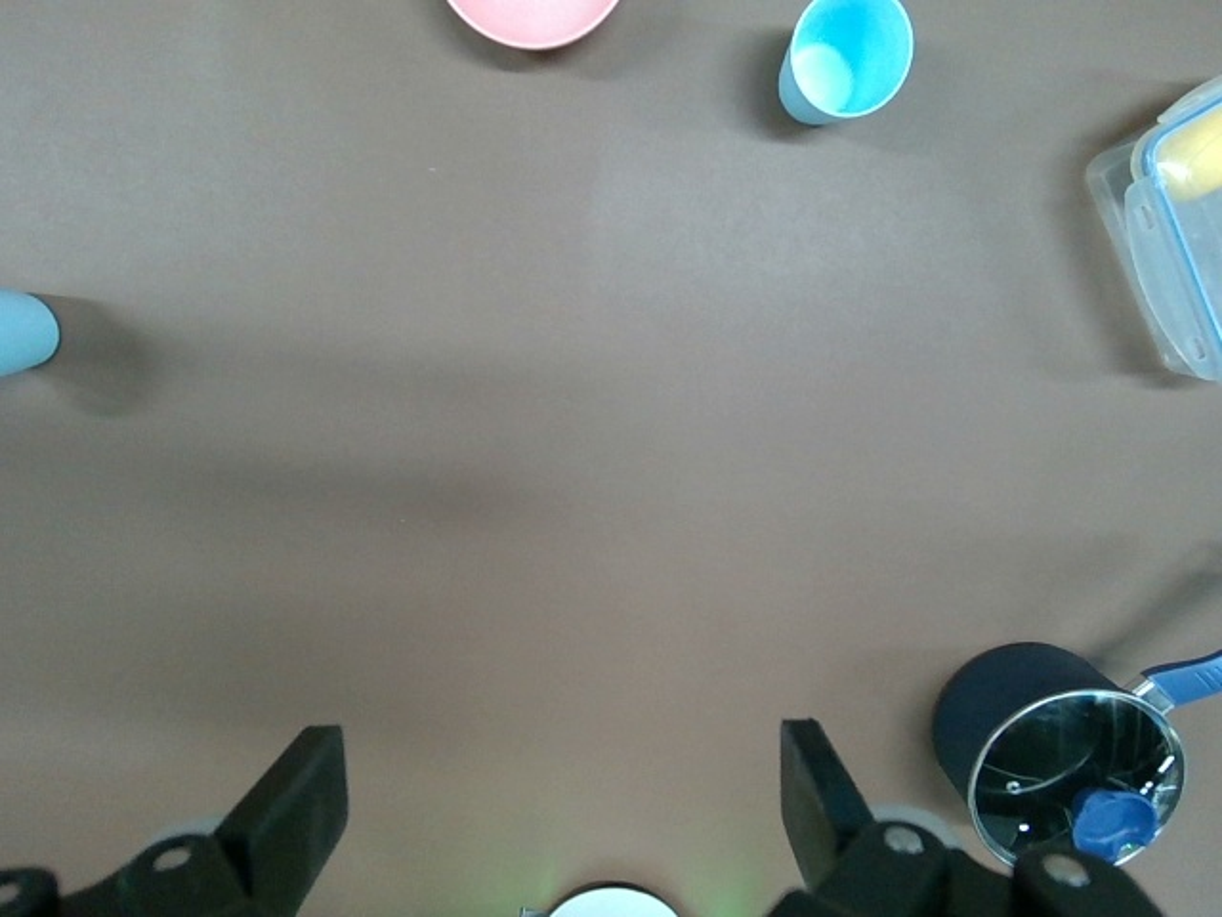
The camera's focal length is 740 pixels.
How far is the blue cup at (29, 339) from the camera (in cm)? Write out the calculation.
Actual size ~ 5.4 cm
Edge pixels: (29, 295), (29, 367)
Size in the image = 367 - 295 = 72 px
Depth = focal length * actual size / size in the image = 740 * 5.4 / 72 = 55.5 cm
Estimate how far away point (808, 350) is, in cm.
58.3
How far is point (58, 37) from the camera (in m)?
0.524
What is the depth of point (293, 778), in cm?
12.5
